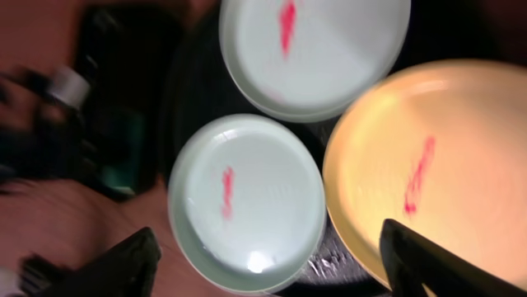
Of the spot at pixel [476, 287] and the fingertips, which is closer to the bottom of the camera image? the spot at pixel [476, 287]
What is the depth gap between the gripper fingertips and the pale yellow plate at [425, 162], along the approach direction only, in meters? 0.126 meters
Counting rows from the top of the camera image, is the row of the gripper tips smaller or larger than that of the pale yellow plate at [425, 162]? larger
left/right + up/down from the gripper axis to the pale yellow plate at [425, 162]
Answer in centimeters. right 13.7 centimeters, down 3.2 centimeters
